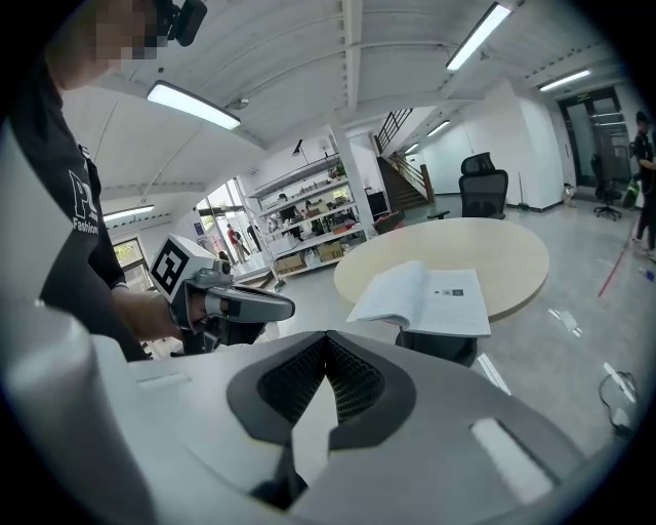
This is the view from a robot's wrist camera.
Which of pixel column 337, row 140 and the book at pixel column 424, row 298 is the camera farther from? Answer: Pixel column 337, row 140 is further.
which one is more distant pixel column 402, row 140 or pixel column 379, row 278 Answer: My answer is pixel column 402, row 140.
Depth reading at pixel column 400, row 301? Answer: Maybe 37.1cm.
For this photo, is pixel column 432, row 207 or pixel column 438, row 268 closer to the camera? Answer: That would be pixel column 438, row 268.
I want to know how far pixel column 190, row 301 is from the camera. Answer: 13.9cm from the camera.
